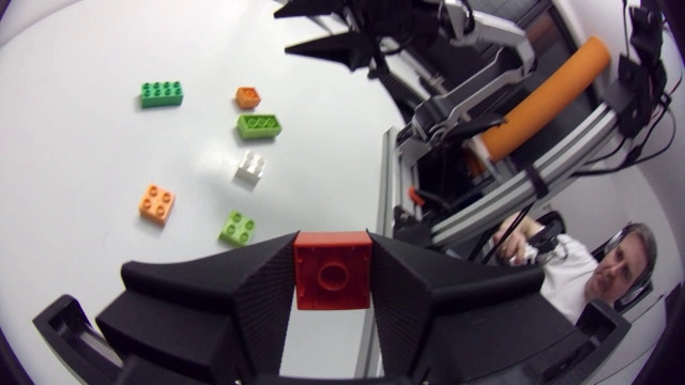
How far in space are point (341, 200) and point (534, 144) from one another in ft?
10.58

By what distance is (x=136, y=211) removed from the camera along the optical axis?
0.623ft

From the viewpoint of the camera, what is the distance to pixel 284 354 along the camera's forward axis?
0.20 metres

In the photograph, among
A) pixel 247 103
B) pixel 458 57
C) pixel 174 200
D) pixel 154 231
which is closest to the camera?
pixel 154 231

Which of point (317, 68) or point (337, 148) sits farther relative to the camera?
point (317, 68)

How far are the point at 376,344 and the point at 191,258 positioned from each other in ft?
0.75

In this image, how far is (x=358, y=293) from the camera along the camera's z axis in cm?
9.9

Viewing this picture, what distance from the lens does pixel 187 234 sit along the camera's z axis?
21.6 cm

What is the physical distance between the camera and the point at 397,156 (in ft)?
1.68

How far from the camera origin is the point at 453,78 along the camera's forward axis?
1.63 metres

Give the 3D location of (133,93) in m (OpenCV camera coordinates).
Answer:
(-0.281, -0.114, 0.247)

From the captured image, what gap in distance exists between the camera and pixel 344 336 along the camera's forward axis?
0.821 ft

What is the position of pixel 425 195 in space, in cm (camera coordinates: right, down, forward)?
(18.1, 4.1, 44.1)

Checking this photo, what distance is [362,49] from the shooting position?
231 mm

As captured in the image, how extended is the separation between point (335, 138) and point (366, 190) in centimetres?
12.1

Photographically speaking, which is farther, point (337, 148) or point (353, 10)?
point (337, 148)

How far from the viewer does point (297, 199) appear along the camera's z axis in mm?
334

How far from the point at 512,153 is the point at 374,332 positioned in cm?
315.5

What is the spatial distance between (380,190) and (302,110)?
217 mm

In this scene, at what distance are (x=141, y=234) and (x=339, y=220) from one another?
26.7cm

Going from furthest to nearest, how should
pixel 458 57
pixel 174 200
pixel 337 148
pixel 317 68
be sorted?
pixel 458 57 → pixel 317 68 → pixel 337 148 → pixel 174 200

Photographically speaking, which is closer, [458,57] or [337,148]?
[337,148]

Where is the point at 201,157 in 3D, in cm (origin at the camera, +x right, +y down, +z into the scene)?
(-16.2, -2.0, 27.6)
